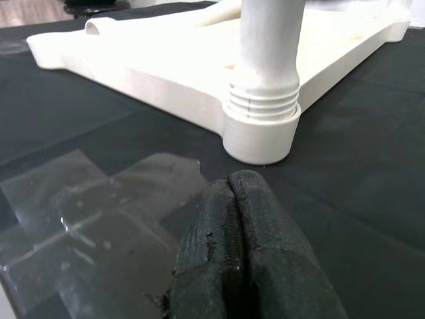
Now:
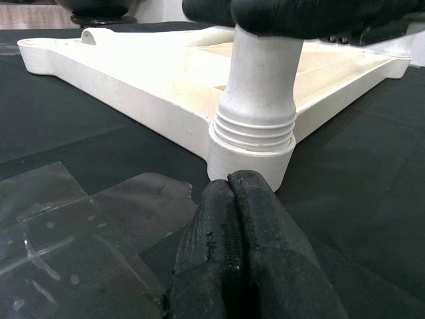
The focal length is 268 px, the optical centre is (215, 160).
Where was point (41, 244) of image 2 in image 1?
[75, 220]
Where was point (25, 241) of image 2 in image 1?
[61, 218]
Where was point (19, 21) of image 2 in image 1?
[13, 17]
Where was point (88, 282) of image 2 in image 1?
[119, 247]
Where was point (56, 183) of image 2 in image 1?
[78, 168]
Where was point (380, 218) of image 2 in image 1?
[374, 177]
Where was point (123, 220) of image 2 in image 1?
[142, 195]
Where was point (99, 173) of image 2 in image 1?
[115, 157]
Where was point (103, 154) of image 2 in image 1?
[116, 140]
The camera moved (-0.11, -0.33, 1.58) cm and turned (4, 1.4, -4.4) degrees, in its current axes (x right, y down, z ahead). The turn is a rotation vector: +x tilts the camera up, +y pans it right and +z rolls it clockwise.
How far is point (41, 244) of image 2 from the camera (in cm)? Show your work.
Match in image 1: (75, 220)
Lens distortion: small
With the camera's turn undone = (75, 220) rotated by (-4, -1.4, 4.4) degrees = (59, 229)
Shift in x = 59 - 41 = 18 px
Pixels from centre = 59 - 215 = -156 px
Depth = (focal length · move right - pixels from centre · move ahead) / shift = (268 · (-0.11) - (-156) · 1.58) / 18 = (-29.48 - (-246.48)) / 18 = 217 / 18 = 12.1 cm
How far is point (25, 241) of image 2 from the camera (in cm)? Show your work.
Match in image 1: (61, 218)
Lens distortion: small
With the camera's turn undone = (61, 218) rotated by (-4, -1.4, 4.4) degrees = (45, 226)
Shift in x = 45 - 25 = 20 px
Pixels from centre = 45 - 215 = -170 px
Depth = (focal length · move right - pixels from centre · move ahead) / shift = (268 · (-0.11) - (-170) · 1.58) / 20 = (-29.48 - (-268.6)) / 20 = 239.12 / 20 = 12.0 cm
